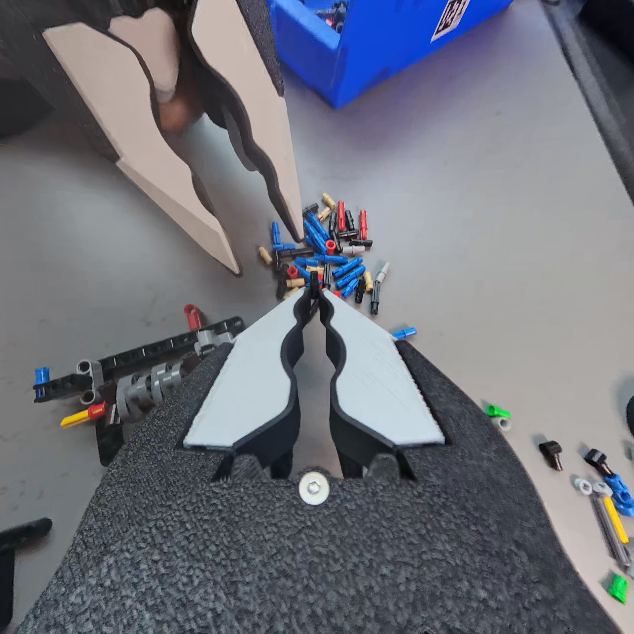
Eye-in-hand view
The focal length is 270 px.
> Compare the blue bin @ (377, 44) with the surface at (407, 617): which one is closer to the camera?
the surface at (407, 617)
> What is the depth separation between the small black pin @ (314, 279) and the surface at (441, 6), the farther of the two? A rough figure will do. Don't use digits.
six centimetres
> I want to know how far the surface at (407, 617) is from the surface at (324, 429). A rough figure will do. Don't use digits.
twelve centimetres
> Give me the difference in range between the surface at (324, 429) and the surface at (286, 128), the first being farther. A rough figure will do. Don't use digits.
three centimetres
> camera distance: the surface at (364, 509) less than the surface at (411, 384)? (yes/no)
yes
> What distance is the surface at (562, 392) from the camera at? A rough figure will do. Don't use digits.
eighteen centimetres
